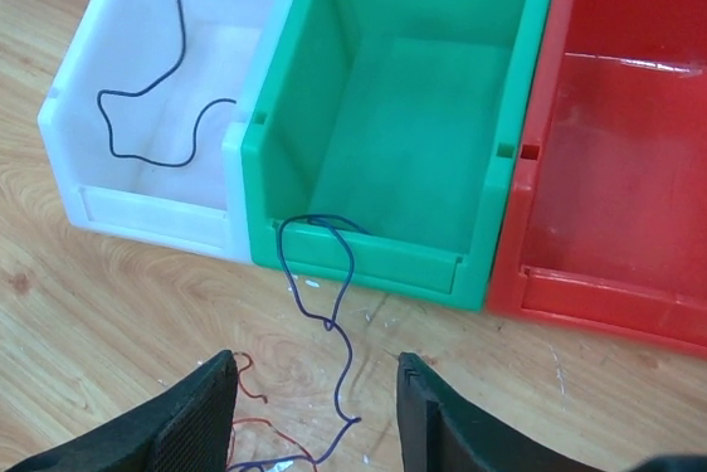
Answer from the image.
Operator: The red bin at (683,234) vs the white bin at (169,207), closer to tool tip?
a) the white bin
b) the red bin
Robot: a
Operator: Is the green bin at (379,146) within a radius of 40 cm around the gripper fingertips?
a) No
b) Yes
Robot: b
